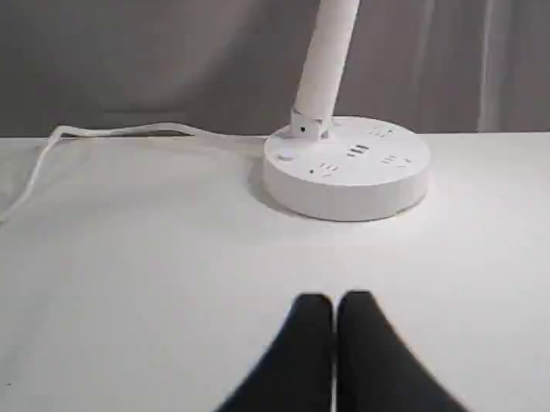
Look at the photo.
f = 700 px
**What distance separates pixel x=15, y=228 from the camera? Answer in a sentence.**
Pixel x=15, y=228 sits about 56.7 cm away.

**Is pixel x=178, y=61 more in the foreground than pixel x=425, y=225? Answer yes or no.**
no

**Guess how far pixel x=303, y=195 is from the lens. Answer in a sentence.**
That's 56.5 cm.

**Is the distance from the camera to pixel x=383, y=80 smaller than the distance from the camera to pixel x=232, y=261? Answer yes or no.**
no

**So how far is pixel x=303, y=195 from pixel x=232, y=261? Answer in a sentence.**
I'd say 8.7 cm.

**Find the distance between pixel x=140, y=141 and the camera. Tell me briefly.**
Maybe 71.5 cm.

